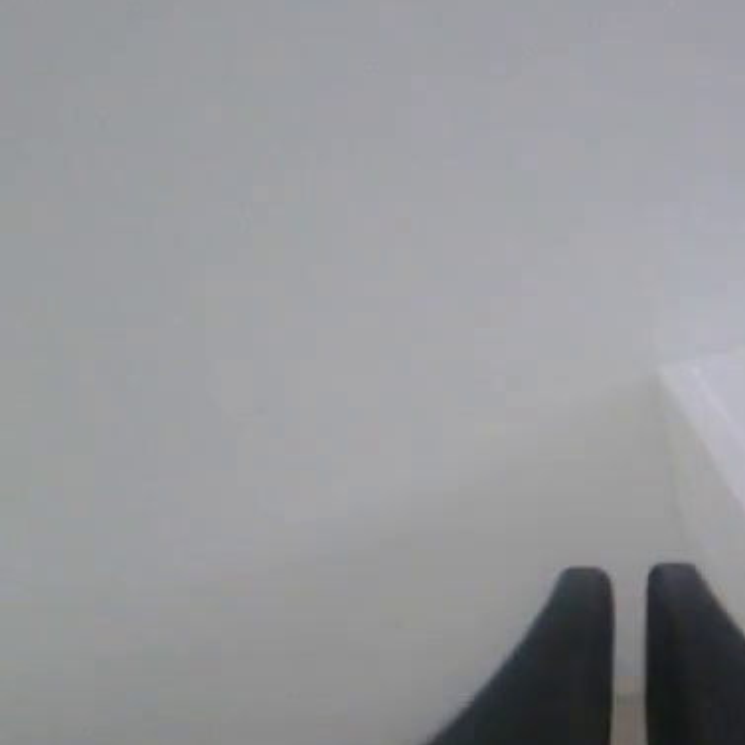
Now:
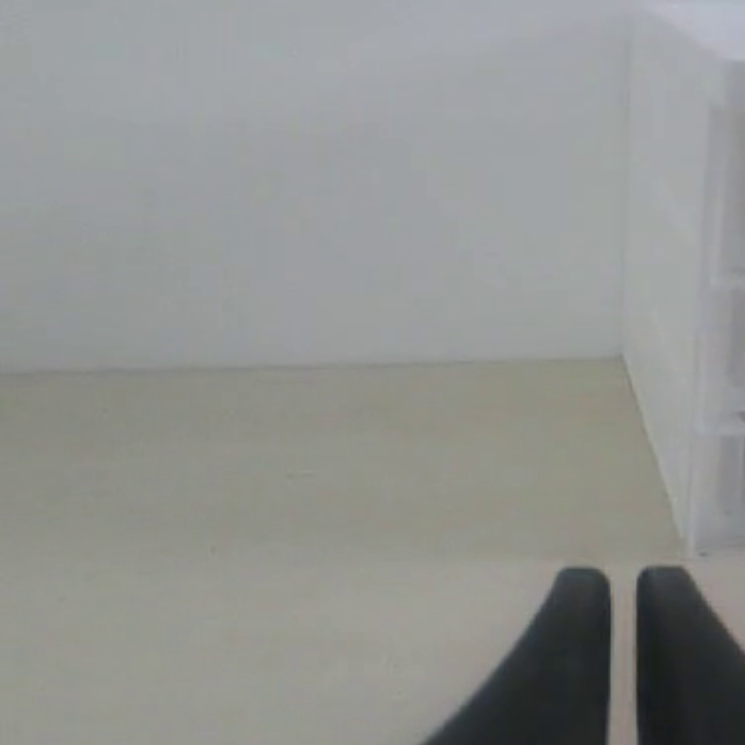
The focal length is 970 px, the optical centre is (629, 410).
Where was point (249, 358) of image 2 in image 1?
out of view
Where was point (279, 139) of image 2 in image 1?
[351, 558]
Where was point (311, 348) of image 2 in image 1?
[406, 735]
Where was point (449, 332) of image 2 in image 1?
hidden
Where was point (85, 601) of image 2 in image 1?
out of view
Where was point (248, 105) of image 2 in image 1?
[318, 536]
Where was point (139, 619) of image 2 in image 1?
out of view
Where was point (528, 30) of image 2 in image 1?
[564, 414]
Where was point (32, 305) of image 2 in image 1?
out of view
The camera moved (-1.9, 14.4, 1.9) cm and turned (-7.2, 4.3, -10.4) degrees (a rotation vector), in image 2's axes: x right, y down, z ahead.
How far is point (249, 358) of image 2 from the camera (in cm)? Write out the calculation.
Match in image 1: out of view, so can't triangulate
Depth: about 64.8 cm
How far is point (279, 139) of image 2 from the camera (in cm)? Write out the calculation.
Match in image 1: (351, 558)
Lens distortion: small
Without the rotation = (351, 558) rotated by (7.2, -4.3, 10.4) degrees = (262, 378)
Parallax in y = 378 - 139 = 239 px
Pixels from centre = 378 - 410 = -32 px
Depth = (focal length * move down - pixels from centre * move ahead) / parallax = (970 * 14.4 - (-32) * 1.9) / 239 = (13968 - (-60.8)) / 239 = 14028.8 / 239 = 58.7 cm
